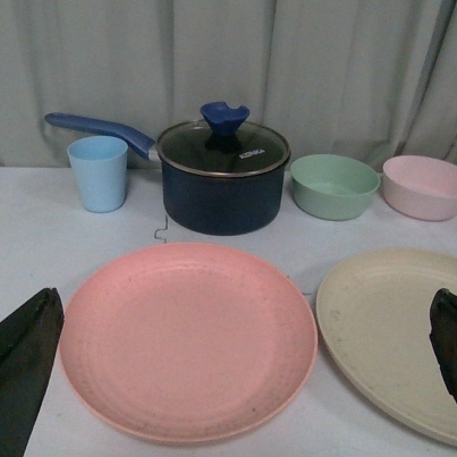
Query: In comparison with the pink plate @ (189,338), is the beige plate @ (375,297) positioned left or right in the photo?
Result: right
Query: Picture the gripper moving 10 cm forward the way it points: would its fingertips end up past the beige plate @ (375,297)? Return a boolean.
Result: False
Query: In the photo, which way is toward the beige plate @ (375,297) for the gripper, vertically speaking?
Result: down
